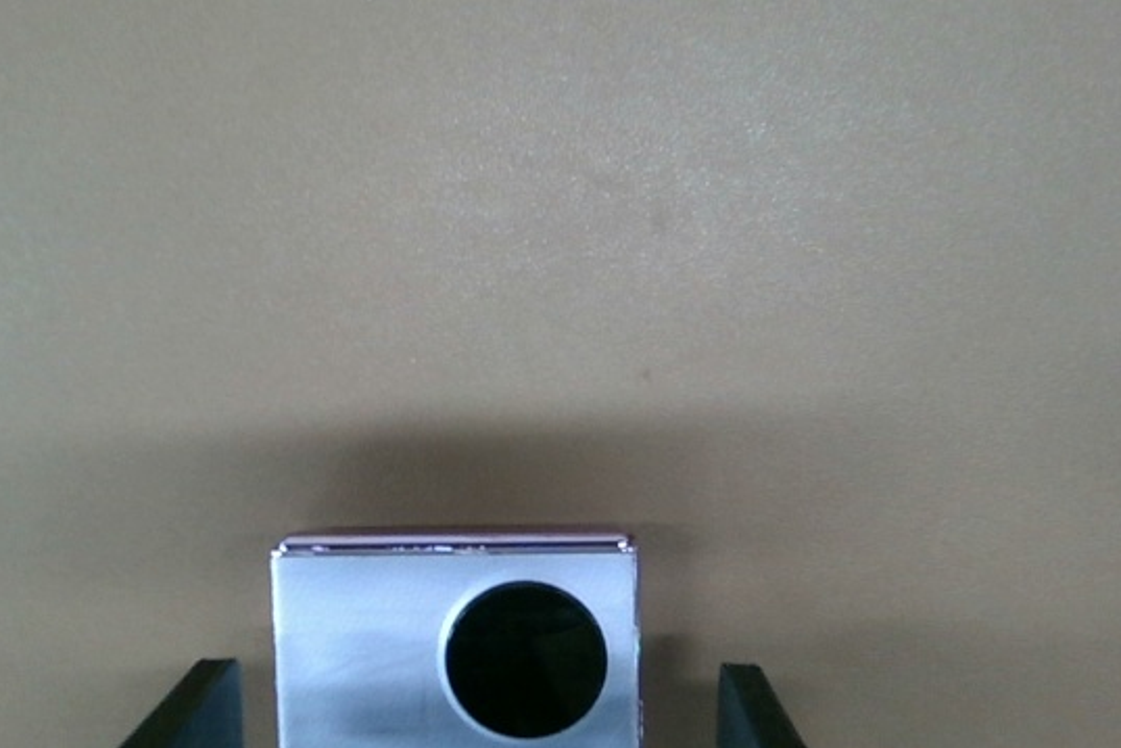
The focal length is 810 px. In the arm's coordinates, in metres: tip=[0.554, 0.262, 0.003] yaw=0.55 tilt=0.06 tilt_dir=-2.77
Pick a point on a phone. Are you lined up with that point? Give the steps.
Phone: at (458, 705)
Going straight down, the gripper lands at: (481, 680)
Offset right in the image: about -0.005 m
Offset up in the image: about -0.004 m
Image right, in the arm's axes = (cos(yaw), sin(yaw)) = (cos(0.55), sin(0.55)) = (0.853, 0.523)
Image up, in the arm's axes = (-sin(yaw), cos(yaw)) = (-0.523, 0.853)
Move = offset right * image right + offset up * image up = -0.005 * (0.853, 0.523) + (-0.004) * (-0.523, 0.853) = (-0.002, -0.006) m
Target = tip + move = (0.554, 0.262) + (-0.002, -0.006) = (0.552, 0.256) m
Length of the move = sqrt((-0.002)^2 + (-0.006)^2) = 0.006 m
Lined up (within 0.02 m)? 0.006 < 0.02, so yes
